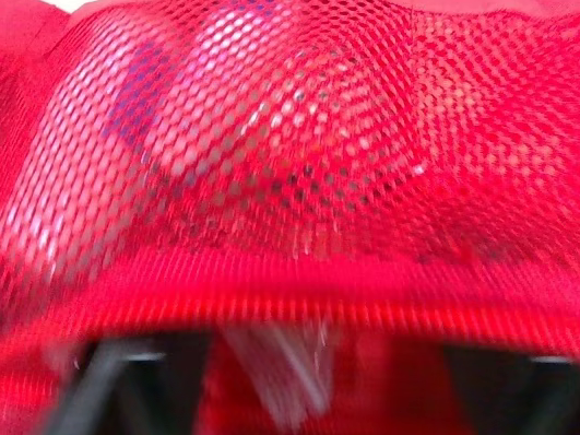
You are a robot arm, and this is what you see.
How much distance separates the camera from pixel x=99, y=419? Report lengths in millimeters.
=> Approx. 70 mm
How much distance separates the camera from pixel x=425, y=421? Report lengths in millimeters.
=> Approx. 105 mm
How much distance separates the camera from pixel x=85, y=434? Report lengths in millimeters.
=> Approx. 67 mm
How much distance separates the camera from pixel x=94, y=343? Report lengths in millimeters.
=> Approx. 70 mm
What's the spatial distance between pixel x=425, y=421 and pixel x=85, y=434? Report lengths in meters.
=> Approx. 0.08 m
